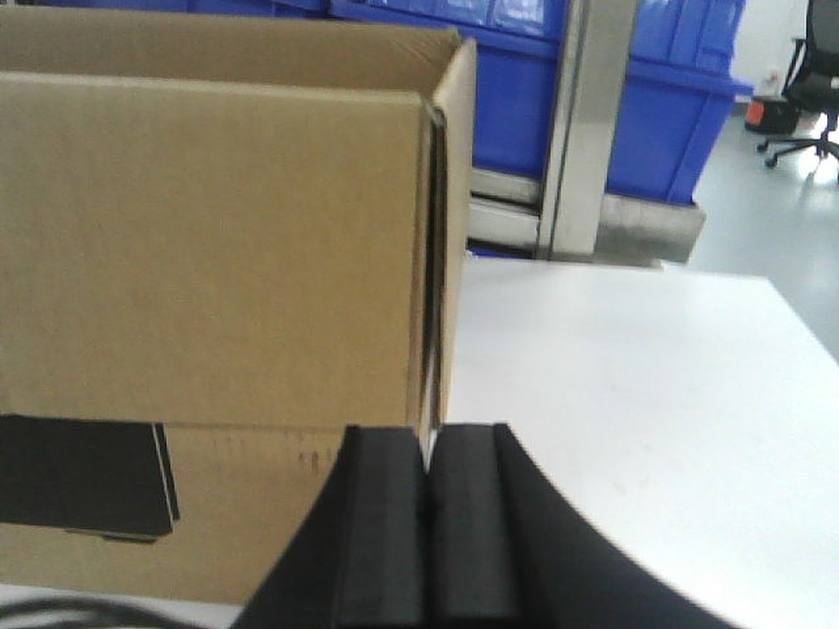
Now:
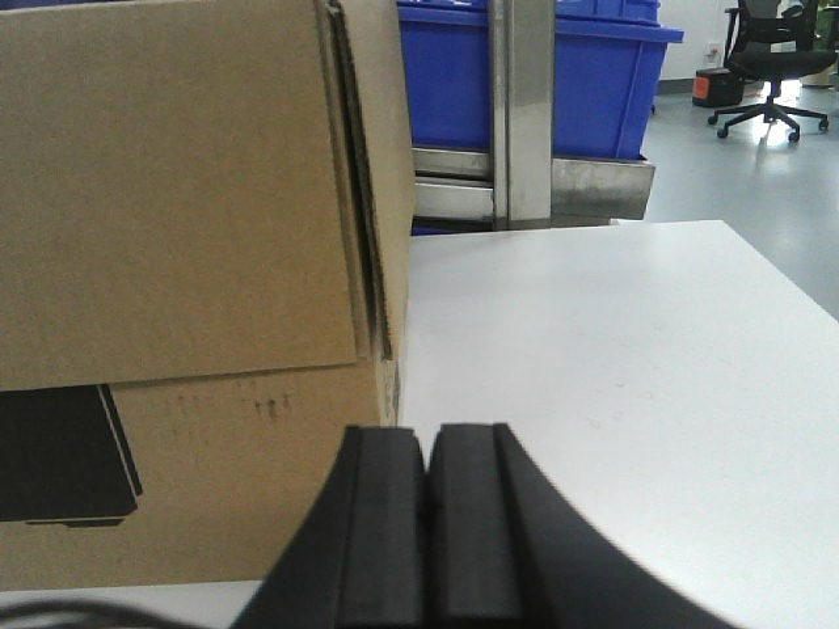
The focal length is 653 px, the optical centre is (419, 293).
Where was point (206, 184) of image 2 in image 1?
[287, 261]
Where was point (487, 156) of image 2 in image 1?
[537, 184]
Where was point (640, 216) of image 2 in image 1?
[684, 259]
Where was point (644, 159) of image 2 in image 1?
[695, 205]
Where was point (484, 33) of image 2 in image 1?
[553, 64]
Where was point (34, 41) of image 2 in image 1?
[143, 112]
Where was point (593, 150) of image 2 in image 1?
[645, 190]
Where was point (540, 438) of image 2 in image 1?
hidden
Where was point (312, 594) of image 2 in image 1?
on the gripper
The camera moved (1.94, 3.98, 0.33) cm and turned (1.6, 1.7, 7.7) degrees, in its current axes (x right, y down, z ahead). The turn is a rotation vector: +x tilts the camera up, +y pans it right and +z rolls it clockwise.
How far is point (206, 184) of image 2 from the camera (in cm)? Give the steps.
Match in image 1: (287, 261)
Lens distortion: small
With the camera's turn undone = (287, 261) rotated by (-1.6, -1.7, -7.7) degrees = (265, 298)
Shift in y = 298 - 184 = 114 px
Pixels from centre = 298 - 293 = 5 px
Depth = (focal length * move down - pixels from centre * move ahead) / shift = (653 * 3.98 - 5 * 0.33) / 114 = (2598.94 - 1.65) / 114 = 2597.29 / 114 = 22.8 cm
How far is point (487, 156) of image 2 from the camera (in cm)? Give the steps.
Match in image 1: (537, 184)
Lens distortion: small
With the camera's turn undone = (537, 184) rotated by (-1.6, -1.7, -7.7) degrees = (502, 190)
Shift in y = 190 - 156 = 34 px
Pixels from centre = 190 - 293 = -103 px
Depth = (focal length * move down - pixels from centre * move ahead) / shift = (653 * 3.98 - (-103) * 0.33) / 34 = (2598.94 - (-33.99)) / 34 = 2632.93 / 34 = 77.4 cm
